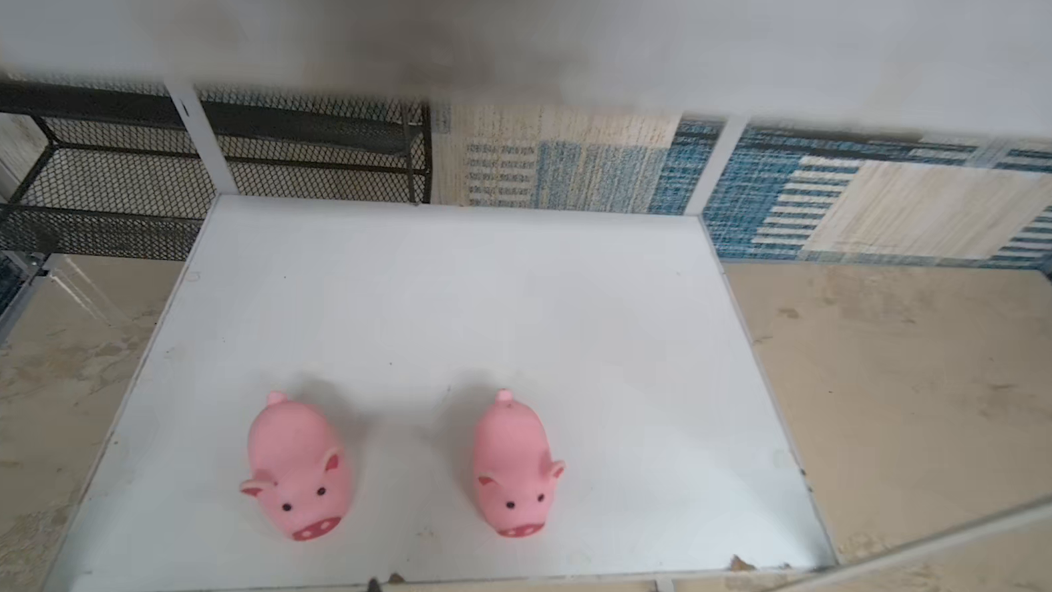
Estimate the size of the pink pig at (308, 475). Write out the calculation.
Real span ≈ 3.9 cm
Edges: (249, 441), (350, 500)
Span in pixels = √((350 − 249)² + (500 − 441)²) = 117 px
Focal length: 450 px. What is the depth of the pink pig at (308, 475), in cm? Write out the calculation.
Depth = focal length × real span ÷ span in pixels = 450 × 3.9 ÷ 117 = 15.0 cm
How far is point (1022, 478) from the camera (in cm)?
39.9
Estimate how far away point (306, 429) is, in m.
0.16
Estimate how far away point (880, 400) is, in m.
0.43
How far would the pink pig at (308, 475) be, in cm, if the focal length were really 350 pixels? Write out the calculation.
Depth = focal length × real span ÷ span in pixels = 350 × 3.9 ÷ 117 = 11.7 cm
